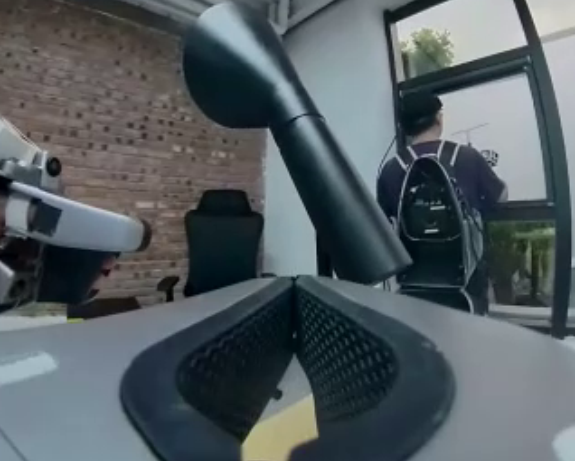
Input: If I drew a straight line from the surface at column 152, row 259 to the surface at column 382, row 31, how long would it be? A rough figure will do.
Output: 2.3 m.
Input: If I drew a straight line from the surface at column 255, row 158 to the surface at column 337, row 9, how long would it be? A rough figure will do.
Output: 1.4 m.
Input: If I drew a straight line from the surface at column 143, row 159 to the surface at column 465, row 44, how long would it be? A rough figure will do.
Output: 2.3 m.
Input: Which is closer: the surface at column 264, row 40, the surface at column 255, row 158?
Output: The surface at column 264, row 40.
